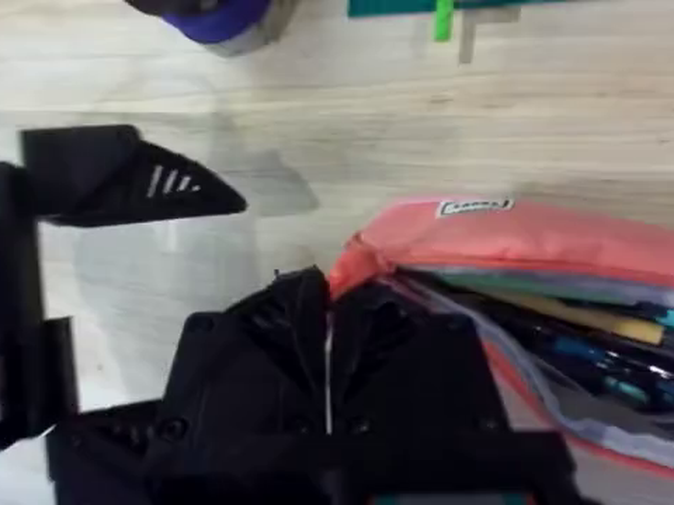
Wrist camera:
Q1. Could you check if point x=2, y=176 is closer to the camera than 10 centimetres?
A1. no

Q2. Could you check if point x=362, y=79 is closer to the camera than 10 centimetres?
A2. no

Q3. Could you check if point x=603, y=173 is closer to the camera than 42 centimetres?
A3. yes

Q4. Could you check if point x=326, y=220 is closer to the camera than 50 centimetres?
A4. yes

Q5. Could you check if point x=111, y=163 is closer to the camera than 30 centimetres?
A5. yes

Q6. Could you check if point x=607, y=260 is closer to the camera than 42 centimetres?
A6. yes

